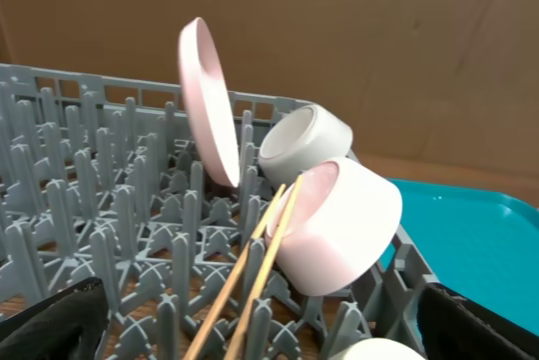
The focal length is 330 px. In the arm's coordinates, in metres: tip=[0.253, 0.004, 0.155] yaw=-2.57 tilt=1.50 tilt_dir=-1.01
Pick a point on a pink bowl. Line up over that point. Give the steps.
Pink bowl: at (220, 156)
Spot straight below the gripper: below the picture
Error right in the picture: about -0.032 m
Error up in the picture: about 0.204 m
Picture right, in the arm's axes = (cos(yaw), sin(yaw)) = (cos(-2.57), sin(-2.57)) = (-0.841, -0.541)
Picture up, in the arm's axes = (-sin(yaw), cos(yaw)) = (0.541, -0.841)
Move = error right * picture right + error up * picture up = -0.032 * (-0.841, -0.541) + 0.204 * (0.541, -0.841) = (0.137, -0.154) m
Goal = tip + move = (0.253, 0.004) + (0.137, -0.154) = (0.390, -0.150) m
Length of the move = sqrt(0.137^2 + (-0.154)^2) = 0.206 m
Lined up to begin with (within 0.02 m)? 0.206 >= 0.02, so no
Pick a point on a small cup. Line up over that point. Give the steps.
Small cup: at (346, 213)
Spot straight below the gripper: below the picture
Error right in the picture: about 0.063 m
Error up in the picture: about 0.114 m
Picture right, in the arm's axes = (cos(yaw), sin(yaw)) = (cos(-2.57), sin(-2.57)) = (-0.841, -0.541)
Picture up, in the arm's axes = (-sin(yaw), cos(yaw)) = (0.541, -0.841)
Move = error right * picture right + error up * picture up = 0.063 * (-0.841, -0.541) + 0.114 * (0.541, -0.841) = (0.009, -0.130) m
Goal = tip + move = (0.253, 0.004) + (0.009, -0.130) = (0.262, -0.126) m
Length of the move = sqrt(0.009^2 + (-0.130)^2) = 0.130 m
Lined up to begin with (within 0.02 m)? 0.130 >= 0.02, so no
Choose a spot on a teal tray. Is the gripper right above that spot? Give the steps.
Teal tray: at (501, 256)
Spot straight below the gripper: below the picture
Error right in the picture: about 0.320 m
Error up in the picture: about 0.232 m
Picture right, in the arm's axes = (cos(yaw), sin(yaw)) = (cos(-2.57), sin(-2.57)) = (-0.841, -0.541)
Picture up, in the arm's axes = (-sin(yaw), cos(yaw)) = (0.541, -0.841)
Move = error right * picture right + error up * picture up = 0.320 * (-0.841, -0.541) + 0.232 * (0.541, -0.841) = (-0.144, -0.368) m
Goal = tip + move = (0.253, 0.004) + (-0.144, -0.368) = (0.109, -0.364) m
Length of the move = sqrt((-0.144)^2 + (-0.368)^2) = 0.395 m
Lined up (within 0.02 m)? 0.395 >= 0.02, so no
